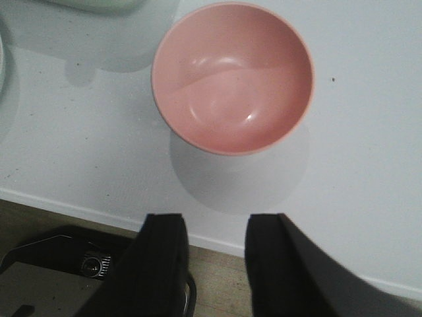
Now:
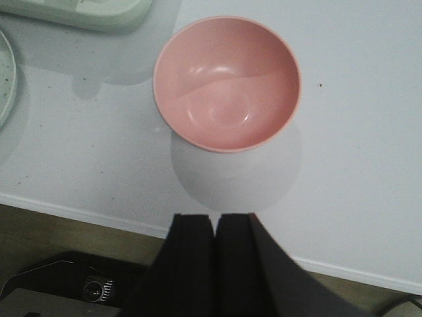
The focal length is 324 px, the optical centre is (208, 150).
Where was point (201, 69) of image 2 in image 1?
[205, 59]
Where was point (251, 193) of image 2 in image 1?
[253, 195]
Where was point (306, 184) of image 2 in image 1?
[311, 187]
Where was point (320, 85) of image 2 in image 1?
[332, 79]
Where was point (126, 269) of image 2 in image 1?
[124, 245]
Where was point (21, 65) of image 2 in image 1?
[10, 46]
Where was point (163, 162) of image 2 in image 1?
[162, 159]
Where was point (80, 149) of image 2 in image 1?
[73, 142]
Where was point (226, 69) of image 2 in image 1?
[232, 59]
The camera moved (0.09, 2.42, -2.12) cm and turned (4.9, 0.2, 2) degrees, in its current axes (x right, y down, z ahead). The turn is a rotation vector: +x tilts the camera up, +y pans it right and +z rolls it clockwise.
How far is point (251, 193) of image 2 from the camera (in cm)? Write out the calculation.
In image 1: (253, 195)
Lens distortion: small
With the camera's turn undone = (253, 195) rotated by (-4.9, -0.2, -2) degrees = (255, 222)
Shift in y = 222 − 193 = 29 px
Pixels from centre = 222 − 150 = 72 px
Depth = (focal length × move down − pixels from centre × move ahead) / shift = (324 × 2.42 − 72 × (-2.12)) / 29 = (784.08 − (-152.64)) / 29 = 936.72 / 29 = 32.3 cm
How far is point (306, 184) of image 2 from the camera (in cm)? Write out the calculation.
In image 1: (311, 187)
Lens distortion: small
With the camera's turn undone = (311, 187) rotated by (-4.9, -0.2, -2) degrees = (313, 212)
Shift in y = 212 − 184 = 28 px
Pixels from centre = 212 − 150 = 62 px
Depth = (focal length × move down − pixels from centre × move ahead) / shift = (324 × 2.42 − 62 × (-2.12)) / 28 = (784.08 − (-131.44)) / 28 = 915.52 / 28 = 32.7 cm
